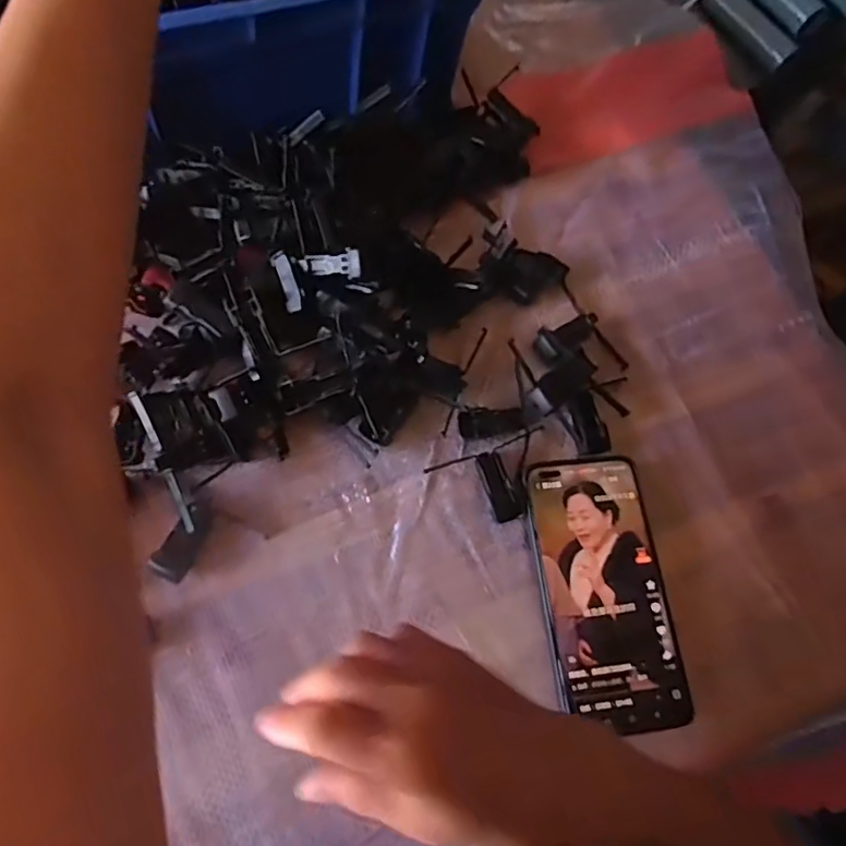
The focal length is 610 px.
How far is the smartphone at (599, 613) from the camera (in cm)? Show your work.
Edges: (568, 459), (636, 734)
Physical size parallel to the image plane ≈ 17.3 cm
Size in pixels = √((636 - 568)² + (734 - 459)²) = 283 px
Distance = focal length · physical size / size in pixels = 610 · 17.3 / 283 = 37.3 cm
